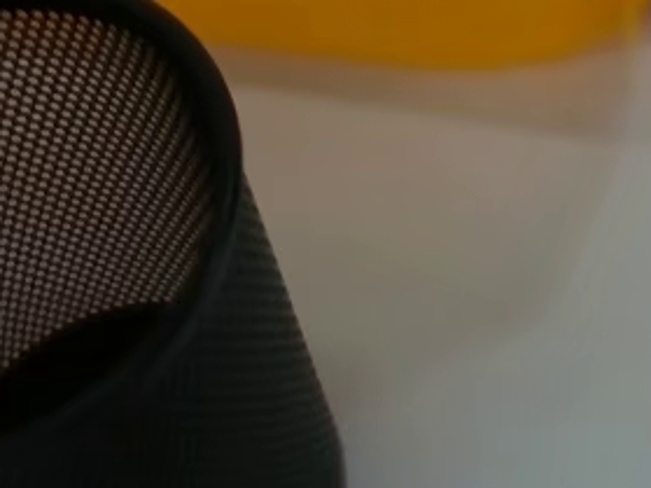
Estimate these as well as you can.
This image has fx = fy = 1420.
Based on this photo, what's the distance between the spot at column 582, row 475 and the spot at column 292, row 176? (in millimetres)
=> 92 millimetres.
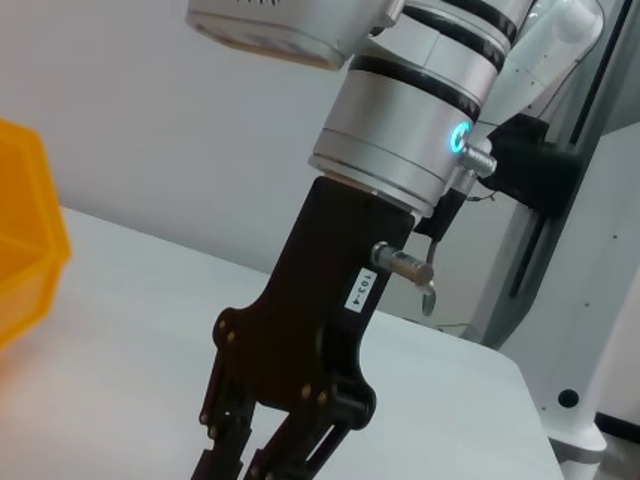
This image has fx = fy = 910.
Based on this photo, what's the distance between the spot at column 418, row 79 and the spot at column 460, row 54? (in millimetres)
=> 18 millimetres.
